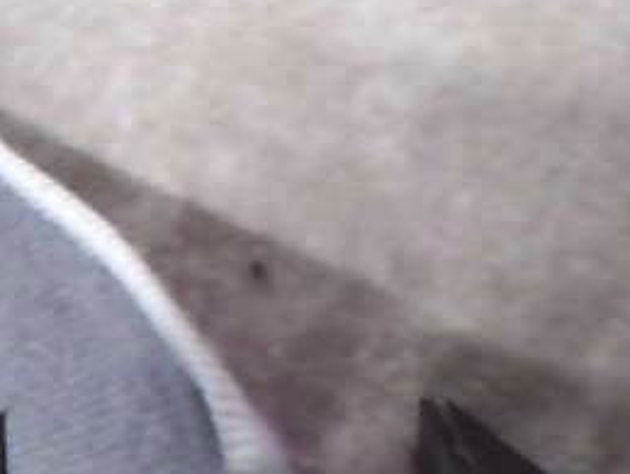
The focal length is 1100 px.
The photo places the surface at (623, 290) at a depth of 12.0 cm.
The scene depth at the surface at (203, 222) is 14.9 cm.
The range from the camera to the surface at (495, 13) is 13.1 cm.
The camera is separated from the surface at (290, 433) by 13.8 cm.
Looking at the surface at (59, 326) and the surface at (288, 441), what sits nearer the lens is the surface at (288, 441).
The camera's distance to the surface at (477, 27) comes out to 13.2 cm.
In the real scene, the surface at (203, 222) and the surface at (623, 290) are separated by 5.6 cm, point to point.
